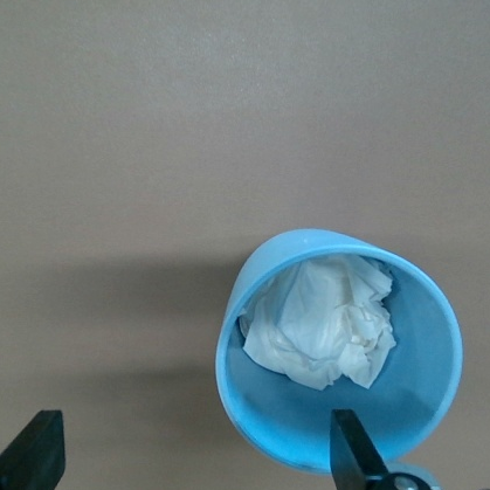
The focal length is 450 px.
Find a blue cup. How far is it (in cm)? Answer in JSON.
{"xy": [282, 415], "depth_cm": 17.9}
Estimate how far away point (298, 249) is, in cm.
16.4
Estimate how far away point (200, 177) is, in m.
0.235
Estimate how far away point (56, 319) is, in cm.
25.1
